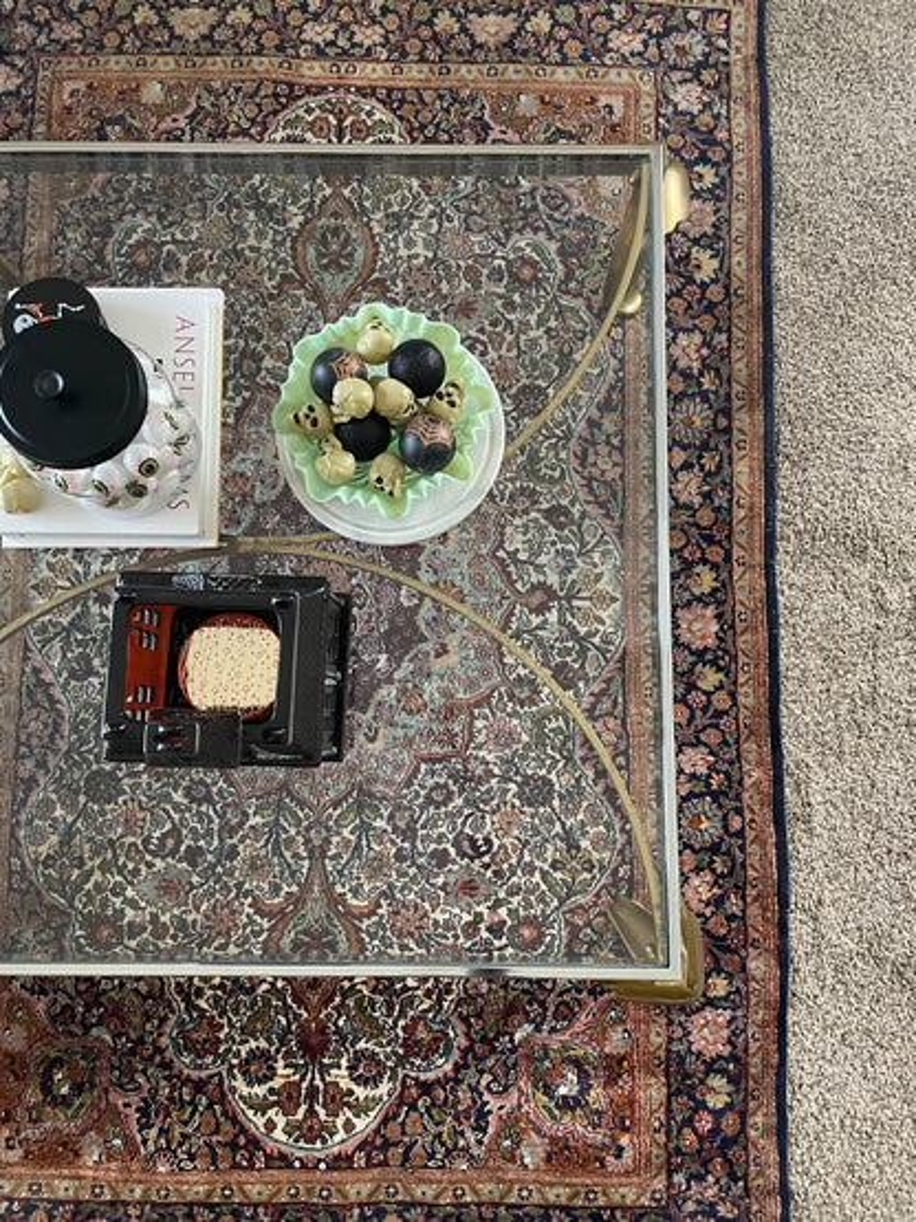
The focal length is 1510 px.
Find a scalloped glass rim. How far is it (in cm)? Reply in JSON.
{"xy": [452, 368], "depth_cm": 141.2}
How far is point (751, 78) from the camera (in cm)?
186.1
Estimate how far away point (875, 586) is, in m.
1.791
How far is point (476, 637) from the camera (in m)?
1.454
